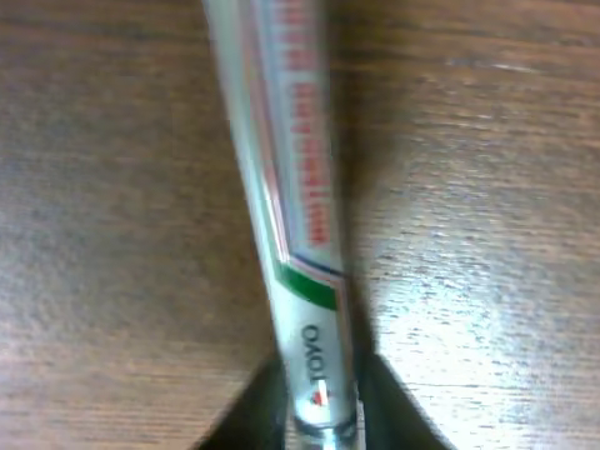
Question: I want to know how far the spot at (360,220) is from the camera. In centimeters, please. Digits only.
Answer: 8.4

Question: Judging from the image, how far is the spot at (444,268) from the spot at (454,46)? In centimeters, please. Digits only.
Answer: 4.5

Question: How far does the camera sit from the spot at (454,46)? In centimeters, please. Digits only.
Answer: 7.1

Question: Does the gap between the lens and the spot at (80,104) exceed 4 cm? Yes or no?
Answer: yes

